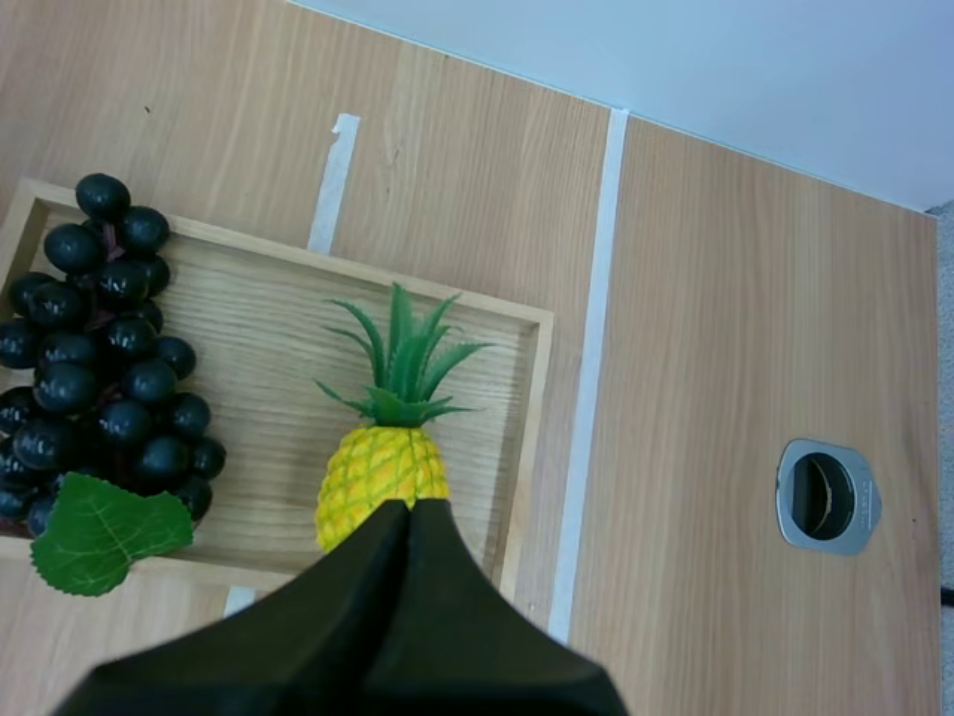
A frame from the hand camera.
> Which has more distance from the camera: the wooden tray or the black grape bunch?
The farther one is the wooden tray.
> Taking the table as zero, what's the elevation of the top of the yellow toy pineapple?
It reaches 0.068 m.
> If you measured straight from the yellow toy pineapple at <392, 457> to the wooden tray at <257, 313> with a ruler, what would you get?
Somewhere around 0.111 m.
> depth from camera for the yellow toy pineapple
It's about 0.240 m away.
